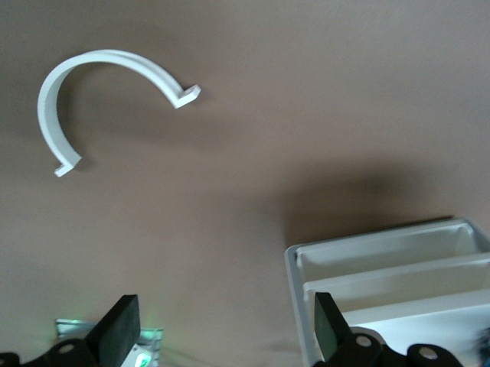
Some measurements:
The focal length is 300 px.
Prompt: teleop check: sideways distance from claw to the white curved strip at <179, 97> in centimeters?
Response: left by 6.1

Prompt: How big a vertical shift, in the end effector's frame, aims the gripper at the white curved strip at <179, 97> in centimeters?
Response: up by 14.2

Prompt: How far in front of the tool tip does the white curved strip at <179, 97> sit along the approach axis, ignoring sideways offset in centimeters? Leave out the unit.
Response: 15.8

